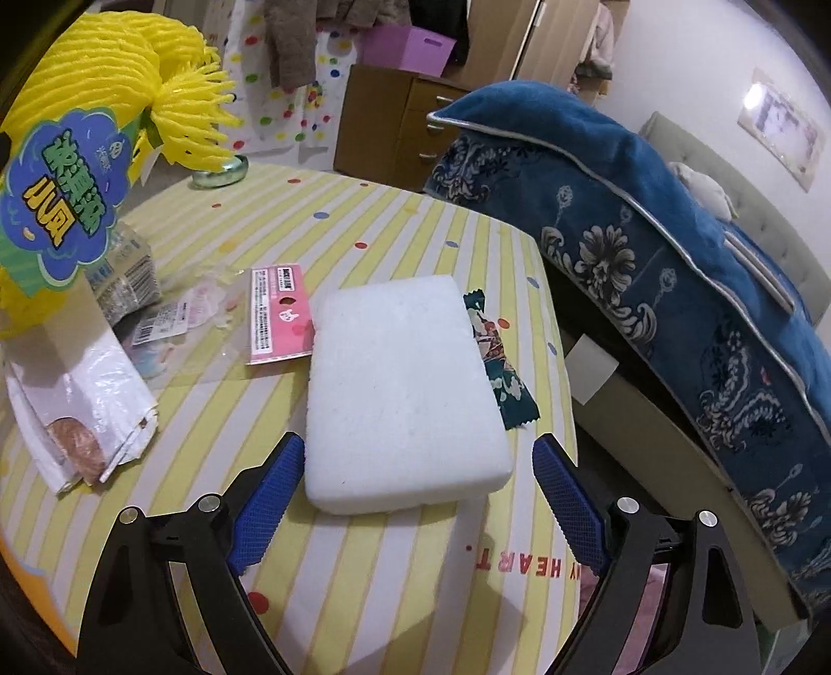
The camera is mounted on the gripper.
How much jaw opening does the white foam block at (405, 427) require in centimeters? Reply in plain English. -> The width across the white foam block at (405, 427) works out to 6.6cm.
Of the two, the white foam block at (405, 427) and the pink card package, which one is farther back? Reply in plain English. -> Given the white foam block at (405, 427) and the pink card package, the farther one from the lens is the pink card package.
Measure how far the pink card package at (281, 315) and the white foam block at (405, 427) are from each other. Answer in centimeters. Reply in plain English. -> The estimated distance from the white foam block at (405, 427) to the pink card package at (281, 315) is 10.3cm.
